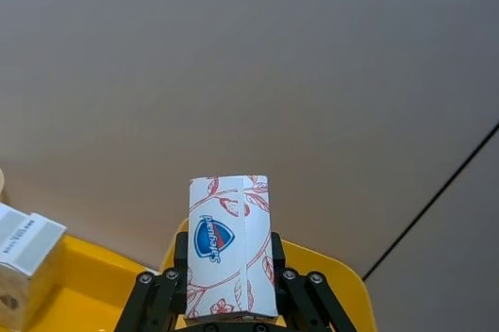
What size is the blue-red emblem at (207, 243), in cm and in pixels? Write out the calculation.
Real size ≈ 1.6 cm
Endpoints: (200, 257), (220, 222)
Size in pixels = √((220 − 200)² + (257 − 222)²) = 40 px
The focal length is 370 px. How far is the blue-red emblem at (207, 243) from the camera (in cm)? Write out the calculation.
Depth = focal length × real size ÷ size in pixels = 370 × 1.6 ÷ 40 = 14.8 cm
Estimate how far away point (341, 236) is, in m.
0.37
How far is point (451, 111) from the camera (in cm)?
28.4
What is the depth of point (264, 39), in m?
0.28
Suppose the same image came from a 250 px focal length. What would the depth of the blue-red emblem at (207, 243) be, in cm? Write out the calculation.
Depth = focal length × real size ÷ size in pixels = 250 × 1.6 ÷ 40 = 10.0 cm
